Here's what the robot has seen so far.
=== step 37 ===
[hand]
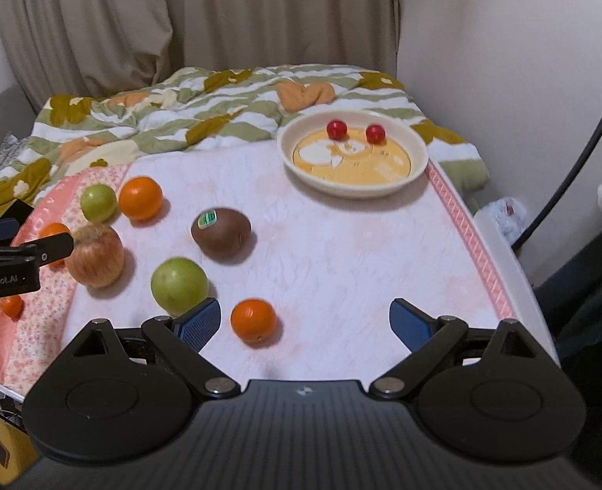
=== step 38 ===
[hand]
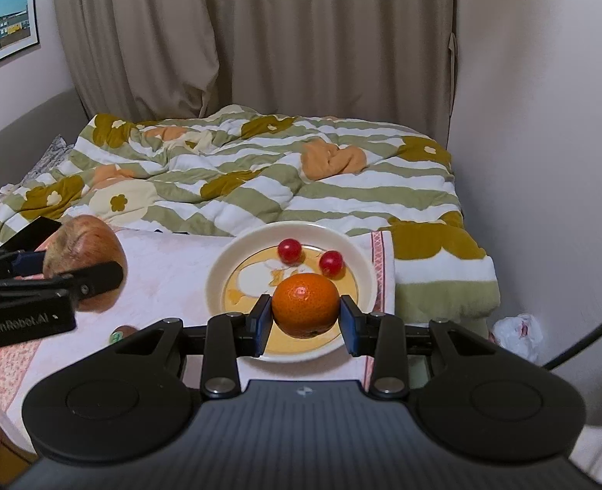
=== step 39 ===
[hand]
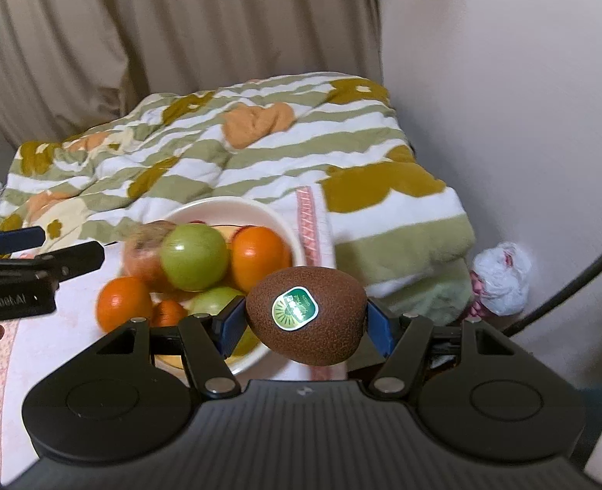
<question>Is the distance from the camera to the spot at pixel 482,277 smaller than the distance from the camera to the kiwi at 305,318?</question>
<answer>No.</answer>
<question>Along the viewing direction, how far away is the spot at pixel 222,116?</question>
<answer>I'd estimate 30.6 inches.</answer>
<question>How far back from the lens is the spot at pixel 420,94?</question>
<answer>Estimated at 31.3 inches.</answer>
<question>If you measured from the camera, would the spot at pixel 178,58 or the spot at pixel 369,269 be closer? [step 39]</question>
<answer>The spot at pixel 369,269, by the look of it.</answer>
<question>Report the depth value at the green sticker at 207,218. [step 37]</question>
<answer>The depth is 10.6 inches.</answer>
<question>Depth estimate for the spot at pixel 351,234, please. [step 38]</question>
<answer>It's about 24.0 inches away.</answer>
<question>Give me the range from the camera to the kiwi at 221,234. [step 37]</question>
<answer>Close to 10.4 inches.</answer>
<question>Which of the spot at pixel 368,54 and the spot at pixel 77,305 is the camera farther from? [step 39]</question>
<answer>the spot at pixel 368,54</answer>
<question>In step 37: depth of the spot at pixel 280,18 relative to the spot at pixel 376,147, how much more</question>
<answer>About 26.7 inches.</answer>
